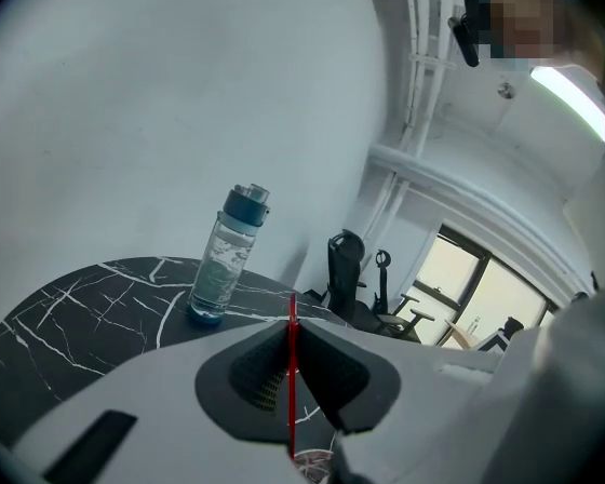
camera to pixel x=308, y=192 distance pls
Answer in metres.

Pixel x=308, y=192 sits about 1.022 m away.

Less than 0.44 m from the camera: is that where pixel x=299, y=211 is? Write 1 for yes and 0 for no.

0

Give the depth of pixel x=309, y=245 relative to the camera. Answer in metres.

It's about 1.474 m away.

